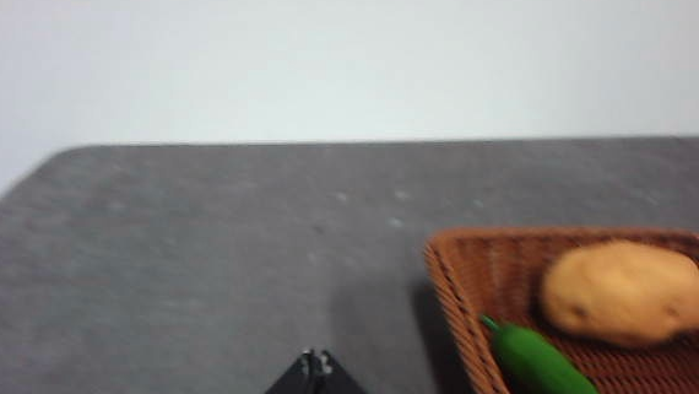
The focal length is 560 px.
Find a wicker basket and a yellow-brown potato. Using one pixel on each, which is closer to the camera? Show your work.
Wicker basket: pixel (485, 271), depth ≈ 38.4 cm
Yellow-brown potato: pixel (621, 292), depth ≈ 31.8 cm
Compare the depths: 31.8 < 38.4
Closer: yellow-brown potato
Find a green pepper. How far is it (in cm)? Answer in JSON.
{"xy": [547, 384], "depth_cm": 28.3}
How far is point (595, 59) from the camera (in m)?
0.738
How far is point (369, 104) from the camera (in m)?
0.750
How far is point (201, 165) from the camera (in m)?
0.685
